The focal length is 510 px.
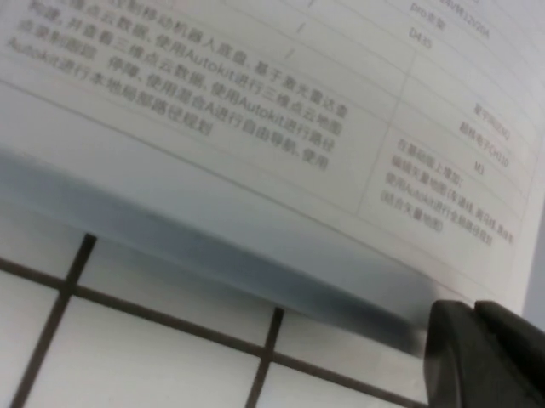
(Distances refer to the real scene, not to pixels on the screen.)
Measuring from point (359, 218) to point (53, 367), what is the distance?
7.8 cm

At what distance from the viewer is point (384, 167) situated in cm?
12.2

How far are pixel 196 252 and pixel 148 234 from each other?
0.035 ft

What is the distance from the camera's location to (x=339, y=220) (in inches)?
4.52

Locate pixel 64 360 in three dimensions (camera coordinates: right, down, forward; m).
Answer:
(-0.047, 0.035, 0.120)

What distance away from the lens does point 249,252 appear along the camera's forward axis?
4.26 inches

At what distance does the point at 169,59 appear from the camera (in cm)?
11.3

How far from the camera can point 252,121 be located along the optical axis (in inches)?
4.49

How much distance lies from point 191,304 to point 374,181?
5.6 cm

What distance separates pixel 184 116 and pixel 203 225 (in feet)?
0.080

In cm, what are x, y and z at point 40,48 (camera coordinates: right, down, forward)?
(-4.7, -3.4, 10.7)

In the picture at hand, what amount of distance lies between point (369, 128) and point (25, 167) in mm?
76

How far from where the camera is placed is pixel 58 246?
0.404ft

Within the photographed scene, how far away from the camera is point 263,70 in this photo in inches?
4.65

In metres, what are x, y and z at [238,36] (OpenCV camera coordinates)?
(-0.007, -0.040, 0.118)

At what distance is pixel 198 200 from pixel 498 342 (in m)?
0.063

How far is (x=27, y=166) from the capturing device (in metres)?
0.102

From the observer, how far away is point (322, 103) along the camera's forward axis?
0.121 metres
